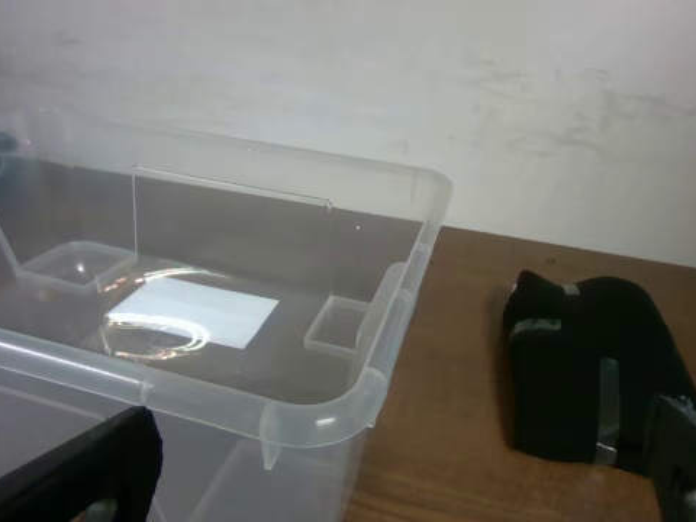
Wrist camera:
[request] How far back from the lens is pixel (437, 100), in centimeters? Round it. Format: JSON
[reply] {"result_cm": 55}
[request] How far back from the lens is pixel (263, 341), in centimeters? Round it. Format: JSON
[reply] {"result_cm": 38}
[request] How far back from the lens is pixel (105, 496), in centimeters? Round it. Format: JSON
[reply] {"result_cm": 8}
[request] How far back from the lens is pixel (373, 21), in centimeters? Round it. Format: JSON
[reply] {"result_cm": 53}
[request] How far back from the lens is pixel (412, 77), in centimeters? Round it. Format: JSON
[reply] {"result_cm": 55}
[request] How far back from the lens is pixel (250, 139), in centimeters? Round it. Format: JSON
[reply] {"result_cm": 63}
